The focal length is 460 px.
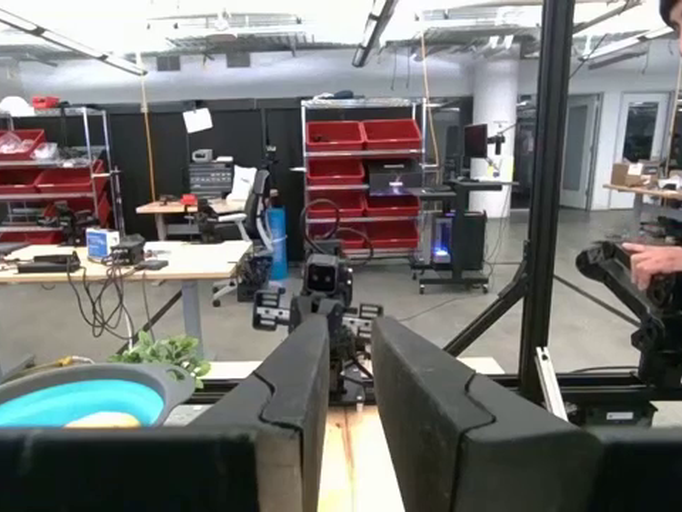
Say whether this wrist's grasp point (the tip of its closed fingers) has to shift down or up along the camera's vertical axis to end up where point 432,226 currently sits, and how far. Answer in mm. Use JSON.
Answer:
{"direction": "up", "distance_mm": 302}

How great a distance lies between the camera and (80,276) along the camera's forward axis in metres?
2.00

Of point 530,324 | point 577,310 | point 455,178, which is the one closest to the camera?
point 530,324

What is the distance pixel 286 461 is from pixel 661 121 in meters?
6.68

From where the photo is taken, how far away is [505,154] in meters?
4.18

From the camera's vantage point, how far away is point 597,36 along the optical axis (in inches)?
203.52

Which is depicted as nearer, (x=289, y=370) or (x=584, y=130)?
(x=289, y=370)

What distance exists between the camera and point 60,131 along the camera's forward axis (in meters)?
4.60

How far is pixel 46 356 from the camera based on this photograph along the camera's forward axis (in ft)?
9.25

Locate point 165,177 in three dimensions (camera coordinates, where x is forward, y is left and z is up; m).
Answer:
(4.851, 1.901, 0.852)

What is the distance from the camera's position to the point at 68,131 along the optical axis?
4625 mm

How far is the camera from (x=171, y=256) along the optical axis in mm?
2297

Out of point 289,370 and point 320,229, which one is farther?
point 320,229

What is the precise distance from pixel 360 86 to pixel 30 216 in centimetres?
370.0

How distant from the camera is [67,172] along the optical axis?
4.55 metres

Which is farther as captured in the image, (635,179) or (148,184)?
(635,179)

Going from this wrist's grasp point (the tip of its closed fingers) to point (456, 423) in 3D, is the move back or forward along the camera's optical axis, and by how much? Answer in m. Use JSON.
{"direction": "back", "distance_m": 0.048}

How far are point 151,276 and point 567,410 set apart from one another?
1.74 meters

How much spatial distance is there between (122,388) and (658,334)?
33.72 inches

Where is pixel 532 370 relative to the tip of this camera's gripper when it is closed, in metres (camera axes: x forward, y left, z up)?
(0.716, -0.330, -0.180)

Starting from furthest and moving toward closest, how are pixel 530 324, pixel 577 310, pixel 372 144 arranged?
pixel 372 144 > pixel 577 310 > pixel 530 324

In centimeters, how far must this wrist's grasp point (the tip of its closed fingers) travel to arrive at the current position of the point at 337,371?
74.1

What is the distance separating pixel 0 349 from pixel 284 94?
12.149 feet

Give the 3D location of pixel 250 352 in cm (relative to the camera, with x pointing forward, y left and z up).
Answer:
(300.6, 60.2, -63.5)

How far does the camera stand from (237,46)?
4.98 m

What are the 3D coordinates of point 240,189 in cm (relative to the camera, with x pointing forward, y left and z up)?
(439.8, 97.4, 63.8)

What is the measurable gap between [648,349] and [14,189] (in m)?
5.24
